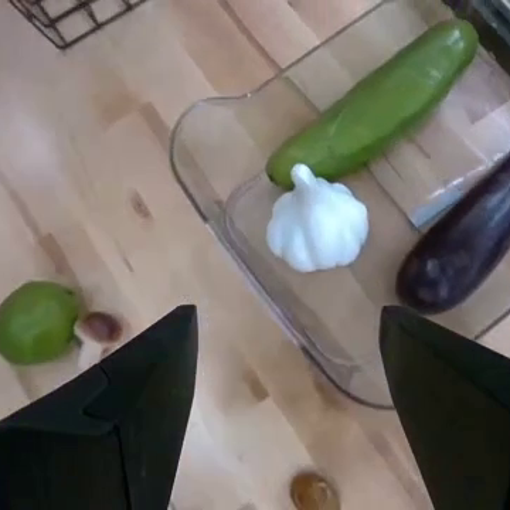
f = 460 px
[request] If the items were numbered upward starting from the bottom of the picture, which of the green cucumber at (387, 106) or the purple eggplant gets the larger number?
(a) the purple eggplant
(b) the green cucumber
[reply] b
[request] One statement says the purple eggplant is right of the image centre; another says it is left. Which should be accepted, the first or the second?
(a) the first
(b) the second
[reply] a
